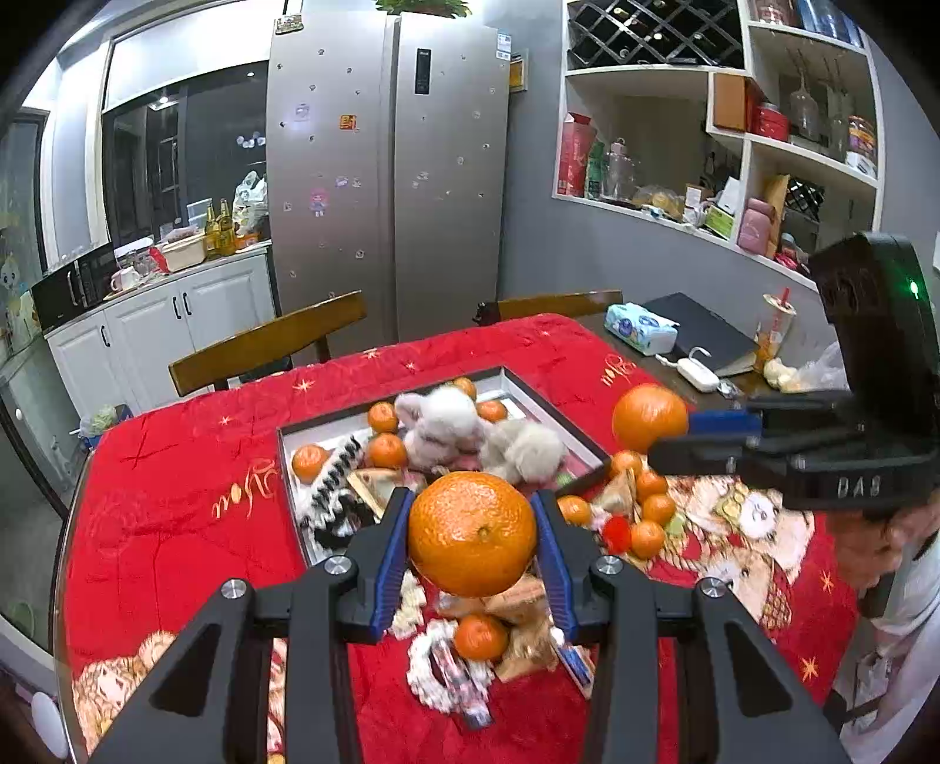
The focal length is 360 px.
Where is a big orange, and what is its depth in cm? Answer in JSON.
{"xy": [473, 532], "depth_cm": 9.4}
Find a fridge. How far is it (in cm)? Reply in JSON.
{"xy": [388, 177], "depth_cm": 104.7}
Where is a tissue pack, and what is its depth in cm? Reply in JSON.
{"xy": [639, 327], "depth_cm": 65.8}
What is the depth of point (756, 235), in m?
0.58
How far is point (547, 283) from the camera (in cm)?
132.6
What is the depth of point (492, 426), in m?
0.40
